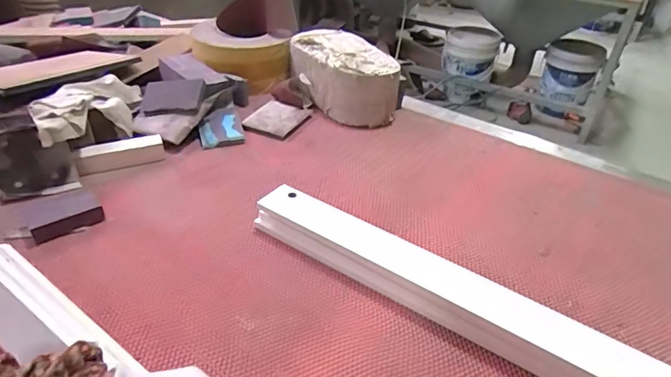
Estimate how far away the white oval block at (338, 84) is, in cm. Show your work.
Edges: (292, 75), (400, 75)
Physical span ≈ 24.6 cm
Apparent span = 400 - 292 = 108 px
Focal length ≈ 470 px
Distance = focal length · physical span / apparent span = 470 · 24.6 / 108 = 107.1 cm
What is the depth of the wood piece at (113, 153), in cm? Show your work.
Edges: (74, 163), (163, 145)
Physical span ≈ 16.2 cm
Apparent span = √((163 - 74)² + (163 - 145)²) = 91 px
Distance = focal length · physical span / apparent span = 470 · 16.2 / 91 = 83.7 cm
